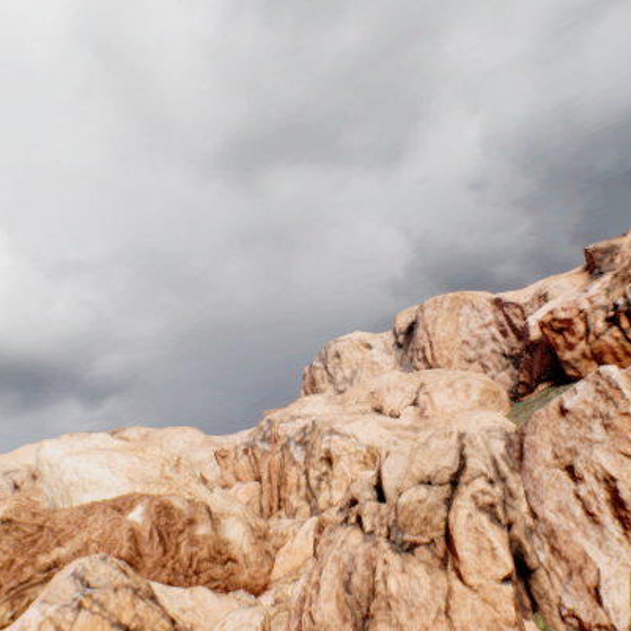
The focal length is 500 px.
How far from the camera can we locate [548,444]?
18971mm

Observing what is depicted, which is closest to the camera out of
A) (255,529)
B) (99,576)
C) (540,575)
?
(540,575)

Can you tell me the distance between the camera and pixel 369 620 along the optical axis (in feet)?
61.8

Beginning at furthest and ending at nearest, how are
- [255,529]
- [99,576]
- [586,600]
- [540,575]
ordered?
[255,529], [99,576], [540,575], [586,600]

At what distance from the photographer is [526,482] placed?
19045mm

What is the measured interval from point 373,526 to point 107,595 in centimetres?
2384

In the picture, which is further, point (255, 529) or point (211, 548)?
point (255, 529)

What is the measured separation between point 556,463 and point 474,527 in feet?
13.6

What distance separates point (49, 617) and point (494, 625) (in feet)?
97.3

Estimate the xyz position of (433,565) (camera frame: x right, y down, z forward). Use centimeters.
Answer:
(457, 957, 1869)

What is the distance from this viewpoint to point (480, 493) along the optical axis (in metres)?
18.1

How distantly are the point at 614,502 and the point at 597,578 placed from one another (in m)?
2.50

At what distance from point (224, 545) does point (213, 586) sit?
12.2ft

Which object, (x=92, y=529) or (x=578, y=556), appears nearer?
(x=578, y=556)

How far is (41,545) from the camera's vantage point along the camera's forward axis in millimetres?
40702

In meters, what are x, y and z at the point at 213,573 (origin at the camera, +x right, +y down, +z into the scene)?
(-8.58, 22.48, 44.24)

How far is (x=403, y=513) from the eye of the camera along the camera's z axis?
19917mm

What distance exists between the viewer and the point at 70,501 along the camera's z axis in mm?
52403

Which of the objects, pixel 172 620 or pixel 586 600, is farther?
pixel 172 620

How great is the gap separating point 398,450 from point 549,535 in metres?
8.10

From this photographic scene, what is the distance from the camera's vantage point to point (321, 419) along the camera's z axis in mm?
72437

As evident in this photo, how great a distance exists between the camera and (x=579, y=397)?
60.9 feet

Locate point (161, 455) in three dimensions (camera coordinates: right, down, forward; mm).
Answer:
(-16281, 15314, 55825)
